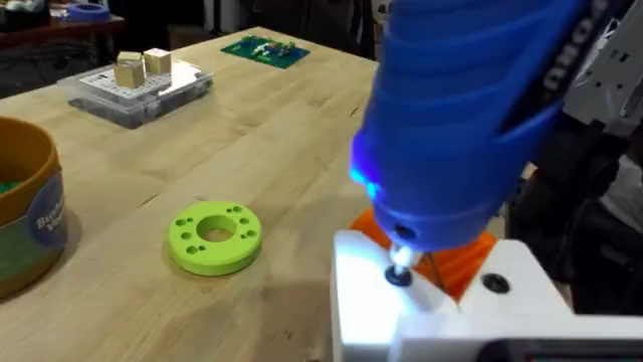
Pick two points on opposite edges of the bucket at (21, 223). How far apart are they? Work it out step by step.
True span ≈ 13.3 cm
Edge pixels: (33, 125), (33, 282)
Span in pixels = 282 − 125 = 157 px
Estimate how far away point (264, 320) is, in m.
0.305
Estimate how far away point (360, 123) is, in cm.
63.3
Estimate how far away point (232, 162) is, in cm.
47.8
